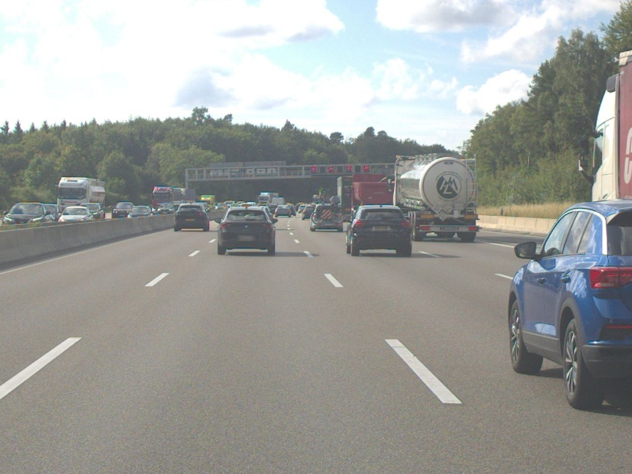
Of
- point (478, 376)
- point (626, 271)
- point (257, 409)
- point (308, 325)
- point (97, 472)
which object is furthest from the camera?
point (308, 325)

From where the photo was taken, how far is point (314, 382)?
14181mm

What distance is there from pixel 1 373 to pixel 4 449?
180 inches

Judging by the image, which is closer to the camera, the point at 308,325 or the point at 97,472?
the point at 97,472

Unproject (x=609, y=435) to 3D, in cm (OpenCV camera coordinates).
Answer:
(192, 129, 1098)

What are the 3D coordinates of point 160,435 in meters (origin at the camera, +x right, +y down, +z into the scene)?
(-1.02, 1.29, 10.89)

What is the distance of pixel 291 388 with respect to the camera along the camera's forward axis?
538 inches

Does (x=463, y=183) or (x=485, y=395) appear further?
(x=463, y=183)

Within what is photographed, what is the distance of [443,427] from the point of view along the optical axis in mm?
11348

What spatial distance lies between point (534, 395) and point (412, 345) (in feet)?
14.8

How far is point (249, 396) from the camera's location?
1301 cm

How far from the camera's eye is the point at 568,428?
1130 centimetres

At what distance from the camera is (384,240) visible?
1871 inches

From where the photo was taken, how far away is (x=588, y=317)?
12.1 meters

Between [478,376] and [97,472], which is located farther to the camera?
[478,376]

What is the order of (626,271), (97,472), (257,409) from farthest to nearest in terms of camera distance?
(257,409) > (626,271) > (97,472)

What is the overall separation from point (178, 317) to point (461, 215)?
4588cm

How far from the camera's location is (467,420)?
11746 millimetres

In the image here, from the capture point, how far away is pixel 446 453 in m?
10.2

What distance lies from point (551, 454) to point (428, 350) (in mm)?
7095

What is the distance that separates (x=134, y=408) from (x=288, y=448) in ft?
7.28

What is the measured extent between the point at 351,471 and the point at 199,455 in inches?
44.4

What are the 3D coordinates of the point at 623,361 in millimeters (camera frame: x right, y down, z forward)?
(1984, 799, 10823)
